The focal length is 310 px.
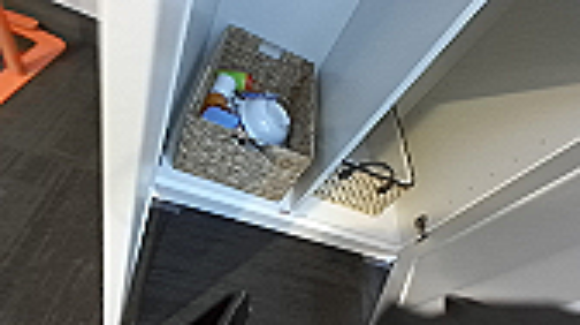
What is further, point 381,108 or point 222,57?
point 222,57

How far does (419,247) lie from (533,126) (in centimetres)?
42.2

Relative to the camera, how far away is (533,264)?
48.3cm

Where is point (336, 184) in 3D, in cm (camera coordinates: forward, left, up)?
(92.4, -15.0, -4.2)

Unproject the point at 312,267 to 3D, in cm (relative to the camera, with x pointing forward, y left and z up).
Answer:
(91.3, -7.8, -28.6)

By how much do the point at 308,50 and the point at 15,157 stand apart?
86.9cm

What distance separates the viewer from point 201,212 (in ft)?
2.854

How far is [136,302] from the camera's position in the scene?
2.194 feet

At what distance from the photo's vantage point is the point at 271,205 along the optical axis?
0.887 meters

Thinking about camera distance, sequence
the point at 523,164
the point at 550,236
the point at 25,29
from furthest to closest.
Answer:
the point at 25,29
the point at 523,164
the point at 550,236

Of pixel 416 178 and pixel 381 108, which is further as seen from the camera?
pixel 416 178

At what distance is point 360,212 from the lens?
1021 millimetres

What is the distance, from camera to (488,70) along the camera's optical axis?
35.76 inches

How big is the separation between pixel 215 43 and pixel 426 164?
31.46 inches

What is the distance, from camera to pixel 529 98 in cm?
75.4

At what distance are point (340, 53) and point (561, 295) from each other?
2.546ft

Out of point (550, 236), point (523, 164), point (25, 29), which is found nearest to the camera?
point (550, 236)

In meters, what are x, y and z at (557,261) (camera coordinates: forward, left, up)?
(0.449, -0.395, -0.131)

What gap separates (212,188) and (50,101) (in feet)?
1.682

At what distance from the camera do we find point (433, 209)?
0.933 meters

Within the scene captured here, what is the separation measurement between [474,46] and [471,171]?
1.463ft

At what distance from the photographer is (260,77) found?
108.8 centimetres

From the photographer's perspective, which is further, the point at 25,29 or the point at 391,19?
the point at 25,29
